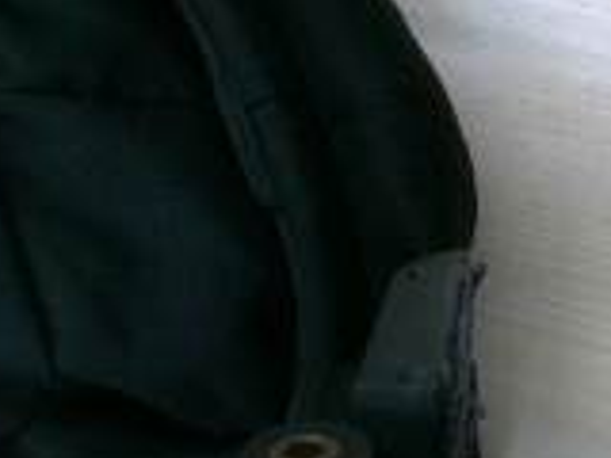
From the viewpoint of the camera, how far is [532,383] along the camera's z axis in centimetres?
16.6

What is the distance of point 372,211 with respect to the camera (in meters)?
0.13

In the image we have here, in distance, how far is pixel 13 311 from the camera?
15.3 cm

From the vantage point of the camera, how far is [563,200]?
0.17 m

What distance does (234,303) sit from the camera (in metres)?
0.13

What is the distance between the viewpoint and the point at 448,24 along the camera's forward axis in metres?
0.18

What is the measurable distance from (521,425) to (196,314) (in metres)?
0.07

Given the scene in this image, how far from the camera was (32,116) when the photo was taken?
15.2 centimetres

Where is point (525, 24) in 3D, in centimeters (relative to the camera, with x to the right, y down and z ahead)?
(4.7, -4.4, 17.4)

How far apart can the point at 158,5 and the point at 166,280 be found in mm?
49

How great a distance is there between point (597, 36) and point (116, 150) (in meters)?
0.10

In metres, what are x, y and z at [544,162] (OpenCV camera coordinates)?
(0.050, -0.014, 0.169)

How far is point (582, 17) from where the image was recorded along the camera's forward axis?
16.9 cm

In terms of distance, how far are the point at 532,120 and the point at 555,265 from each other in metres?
0.03

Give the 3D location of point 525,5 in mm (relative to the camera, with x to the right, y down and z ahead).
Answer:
(47, -48, 174)

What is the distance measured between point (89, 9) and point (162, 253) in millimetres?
43

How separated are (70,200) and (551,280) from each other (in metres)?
0.09

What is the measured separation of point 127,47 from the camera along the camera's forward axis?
0.507 ft
